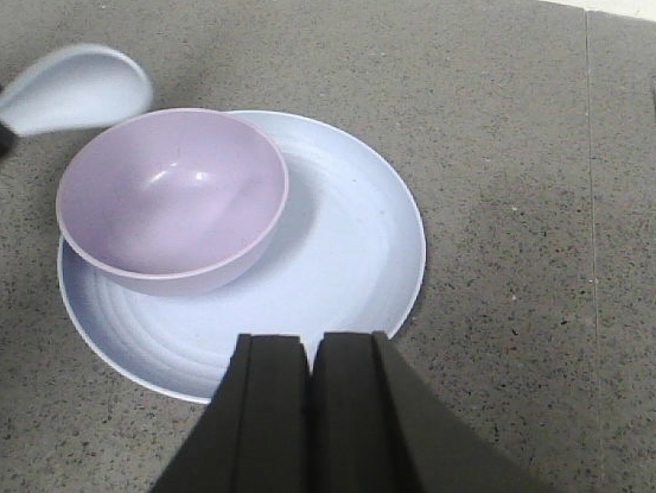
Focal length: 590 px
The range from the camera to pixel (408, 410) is 8.6cm.
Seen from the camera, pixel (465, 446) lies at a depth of 7.9cm.
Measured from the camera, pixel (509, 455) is 32.3cm away.
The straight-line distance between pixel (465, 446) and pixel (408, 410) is 1.0cm.
